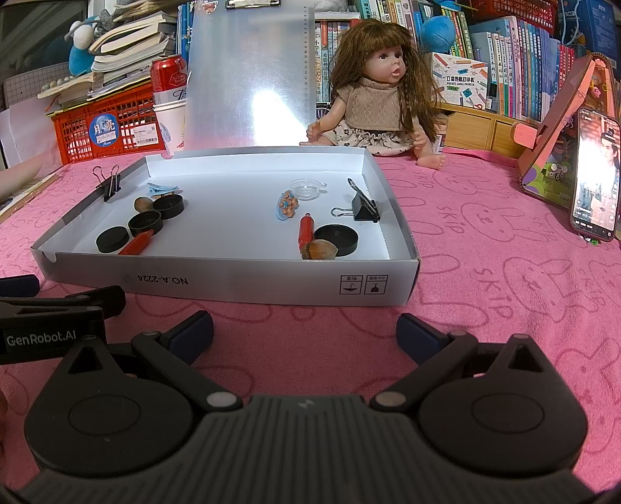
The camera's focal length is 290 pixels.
<question>The spot at pixel <171, 321> is how far from the camera? I need it in centimetres.</question>
<answer>15.8 cm</answer>
<question>Guess how far the spot at pixel <106, 176> is from the lens. I need it in centimetres.</question>
<answer>40.0 cm</answer>
<question>Now find how far the spot at pixel <106, 176> is from the spot at pixel <93, 168>. I need it in centimetres.</question>
<answer>11.1 cm</answer>
<question>Looking at this photo, what's the depth of the spot at pixel <516, 150>? I need it in centimetres.</question>
<answer>43.6 cm</answer>
<question>Looking at this photo, what's the depth of the spot at pixel <93, 168>? I need it in centimetres.</question>
<answer>45.5 cm</answer>
<question>Depth of the spot at pixel <512, 151> from the viewer? I need it in centimetres.</question>
<answer>44.1 cm</answer>
<question>Is the spot at pixel <420, 289> nearer to the point the photo was taken from than the spot at pixel <323, 268>?</question>
<answer>no</answer>
<question>Any idea how far the spot at pixel <323, 268> is from the spot at pixel <516, 150>? I need it in centimetres.</question>
<answer>53.2 cm</answer>
